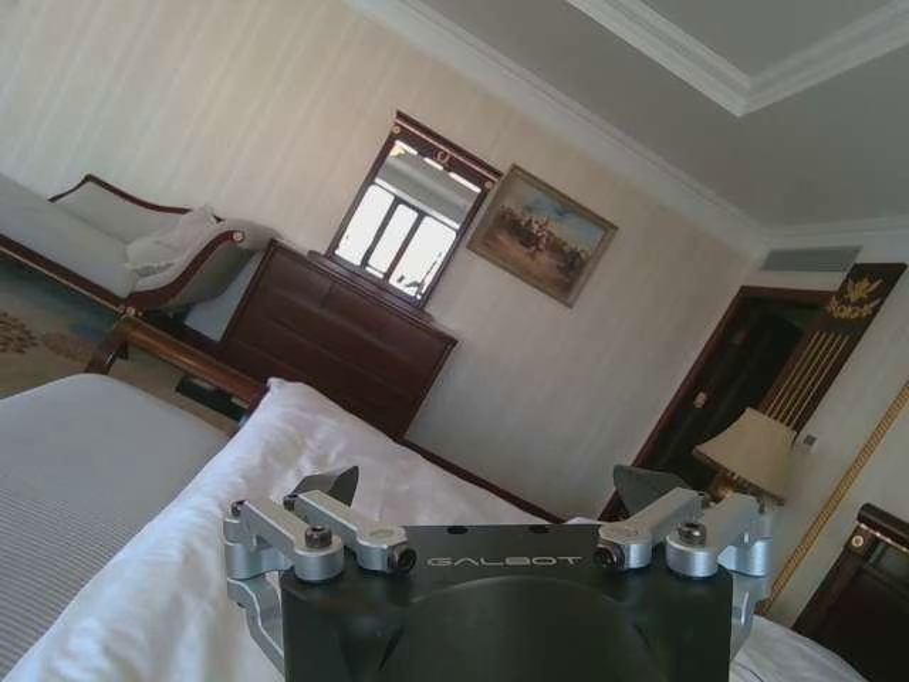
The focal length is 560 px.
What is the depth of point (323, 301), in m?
3.046
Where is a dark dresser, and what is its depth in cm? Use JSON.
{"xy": [310, 323], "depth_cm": 305.7}
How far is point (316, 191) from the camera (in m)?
3.405
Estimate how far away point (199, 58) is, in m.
3.232
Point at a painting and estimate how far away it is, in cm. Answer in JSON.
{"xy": [534, 230], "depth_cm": 356.0}
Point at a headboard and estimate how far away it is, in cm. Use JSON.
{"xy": [857, 614], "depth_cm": 196.6}
